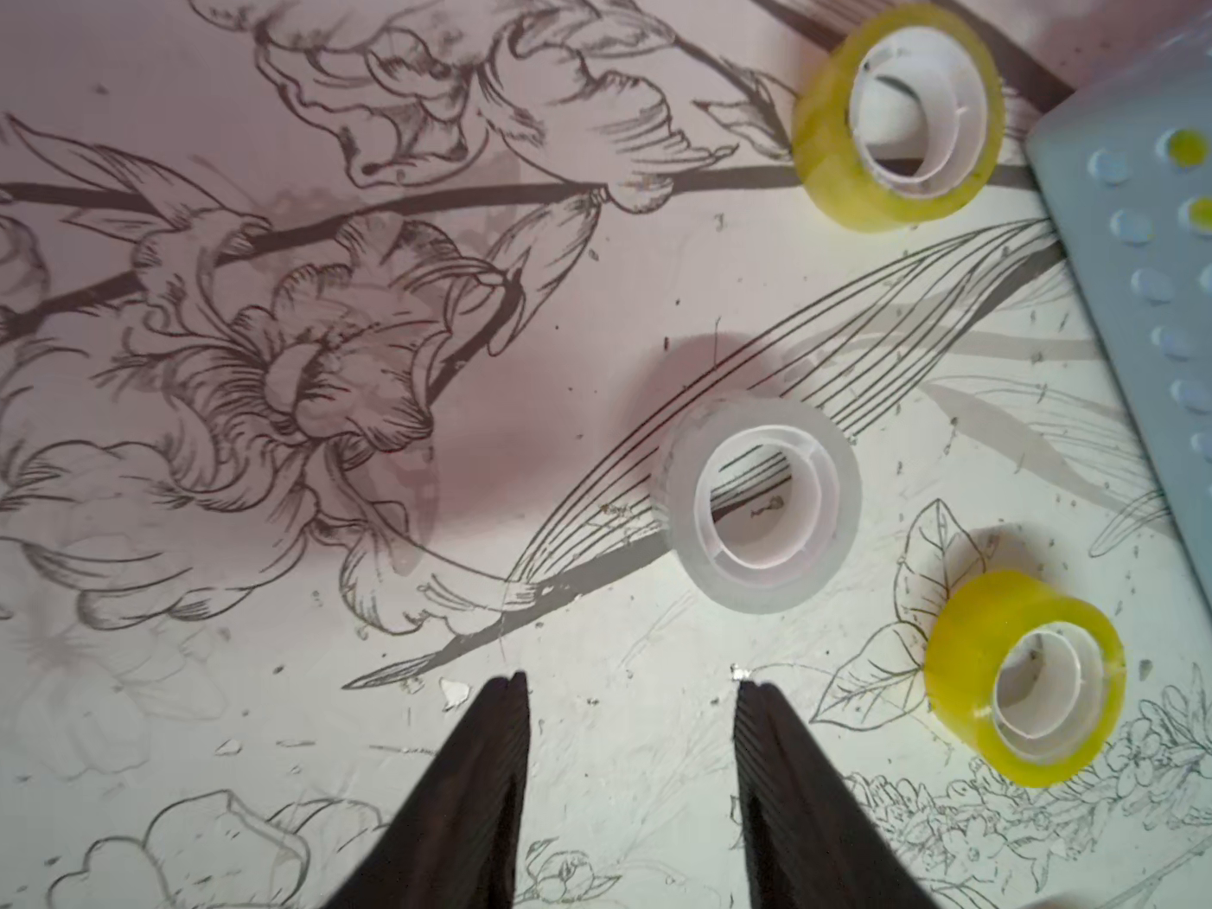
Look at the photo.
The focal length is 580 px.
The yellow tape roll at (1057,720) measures five centimetres across.
